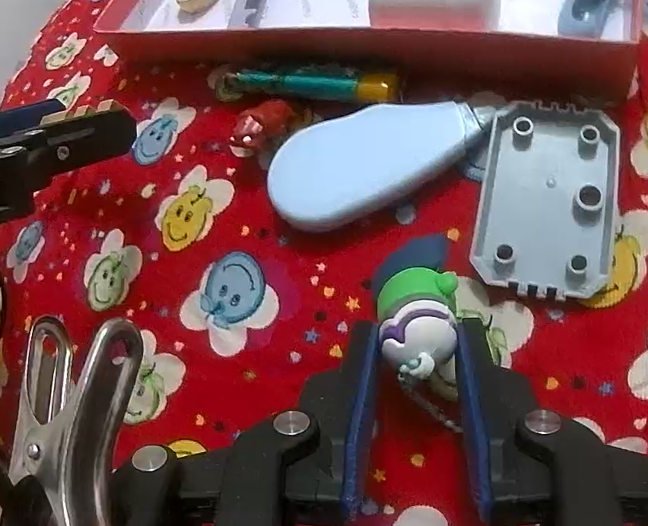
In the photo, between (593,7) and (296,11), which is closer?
(593,7)

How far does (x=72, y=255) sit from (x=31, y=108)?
3.08 inches

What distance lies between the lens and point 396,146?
15.3cm

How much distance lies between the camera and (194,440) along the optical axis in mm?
157

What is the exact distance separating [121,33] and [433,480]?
24.7 centimetres

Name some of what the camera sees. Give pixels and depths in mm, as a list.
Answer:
- green-and-yellow pen (315, 82): 172 mm
- grey studded plate (546, 208): 135 mm
- green hat (420, 318): 110 mm
- pale blue oval case (357, 173): 154 mm

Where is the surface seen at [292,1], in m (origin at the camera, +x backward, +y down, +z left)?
(-0.214, -0.132, 0.021)

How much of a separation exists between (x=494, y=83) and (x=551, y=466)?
0.140m

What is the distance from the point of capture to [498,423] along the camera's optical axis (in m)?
0.078

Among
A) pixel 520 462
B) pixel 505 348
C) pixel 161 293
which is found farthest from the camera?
pixel 161 293

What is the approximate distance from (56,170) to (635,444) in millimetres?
203

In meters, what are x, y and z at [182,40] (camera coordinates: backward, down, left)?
(-0.200, -0.103, 0.073)

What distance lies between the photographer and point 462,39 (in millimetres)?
139

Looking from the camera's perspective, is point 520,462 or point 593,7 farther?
point 593,7

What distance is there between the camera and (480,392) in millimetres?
88

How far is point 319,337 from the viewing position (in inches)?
6.09

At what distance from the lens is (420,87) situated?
17.0 centimetres

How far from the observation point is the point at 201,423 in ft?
0.521
